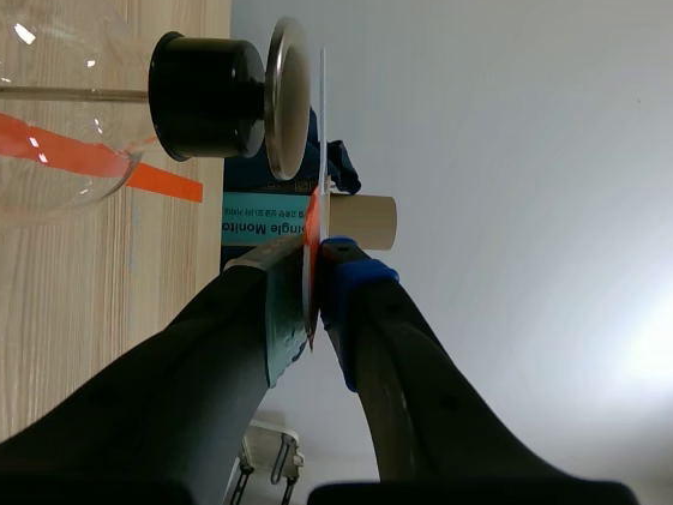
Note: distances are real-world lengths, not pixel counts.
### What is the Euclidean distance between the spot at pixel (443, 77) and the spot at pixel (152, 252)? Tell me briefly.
roughly 80.1 cm

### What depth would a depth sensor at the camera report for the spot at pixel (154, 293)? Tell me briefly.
Around 39.4 cm.

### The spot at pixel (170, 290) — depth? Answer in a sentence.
The camera is 42.4 cm from the spot at pixel (170, 290).

